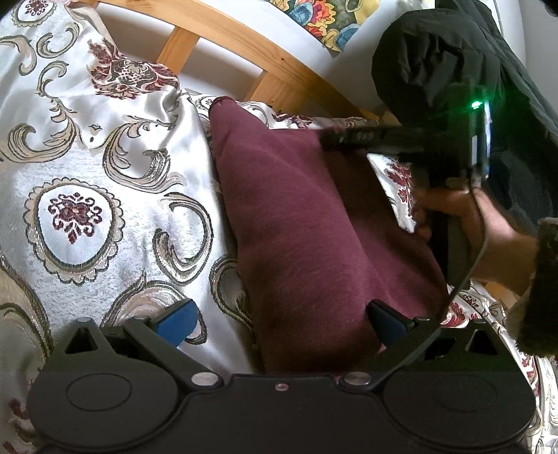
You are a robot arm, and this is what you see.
> dist the surface at (420, 193) to the surface at (407, 264)? Measure in mm.
68 mm.
> If I'm looking through this camera, how far away is the surface at (407, 264)? Measure in mm.
205 mm.
> The surface at (466, 227) and the surface at (262, 106): which one is nearer to the camera?
The surface at (466, 227).
> Say the depth of the surface at (287, 148). Measure in mm.
218 mm.
